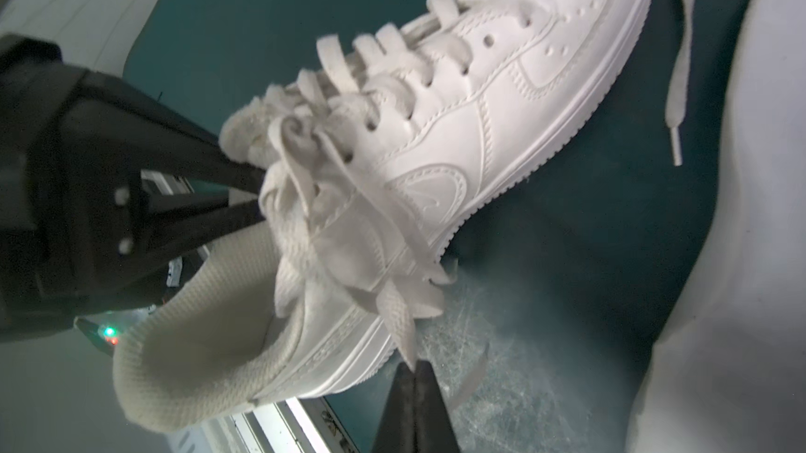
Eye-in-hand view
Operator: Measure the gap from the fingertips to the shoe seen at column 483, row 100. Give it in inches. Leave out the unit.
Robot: 3.6
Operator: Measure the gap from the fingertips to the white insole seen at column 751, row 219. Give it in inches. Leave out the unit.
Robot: 6.6
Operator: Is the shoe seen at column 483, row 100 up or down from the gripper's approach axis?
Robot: up
